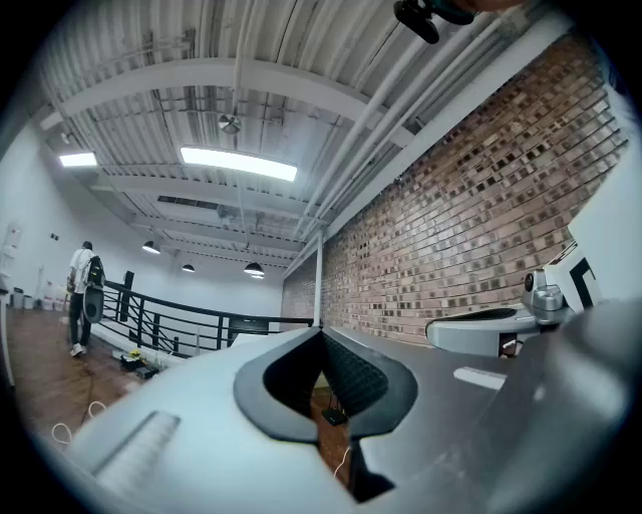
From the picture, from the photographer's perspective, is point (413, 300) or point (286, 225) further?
point (286, 225)

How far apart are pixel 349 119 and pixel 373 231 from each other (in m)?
1.228

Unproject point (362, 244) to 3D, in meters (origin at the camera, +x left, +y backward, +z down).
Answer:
(-0.484, -1.708, -0.102)

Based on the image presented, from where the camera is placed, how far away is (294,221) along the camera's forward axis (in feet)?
10.971

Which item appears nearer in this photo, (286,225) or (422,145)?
(422,145)

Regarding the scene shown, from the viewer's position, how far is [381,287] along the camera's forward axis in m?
1.311

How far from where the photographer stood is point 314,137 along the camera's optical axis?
4.951 ft

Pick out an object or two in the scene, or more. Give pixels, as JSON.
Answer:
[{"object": "person", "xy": [80, 289]}]

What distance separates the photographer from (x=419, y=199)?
1.040 metres

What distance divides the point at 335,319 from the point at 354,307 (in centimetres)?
49.8

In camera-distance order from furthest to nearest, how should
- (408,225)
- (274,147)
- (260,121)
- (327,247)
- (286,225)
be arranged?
(286,225), (327,247), (274,147), (260,121), (408,225)

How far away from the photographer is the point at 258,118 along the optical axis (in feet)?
4.135

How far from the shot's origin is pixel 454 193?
770 mm

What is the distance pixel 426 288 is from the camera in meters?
0.896

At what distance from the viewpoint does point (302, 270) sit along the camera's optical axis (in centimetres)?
422.8

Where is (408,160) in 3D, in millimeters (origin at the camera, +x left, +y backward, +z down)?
(-809, -1150, -856)

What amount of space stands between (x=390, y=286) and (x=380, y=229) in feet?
1.883

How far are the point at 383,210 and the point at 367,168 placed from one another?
853mm
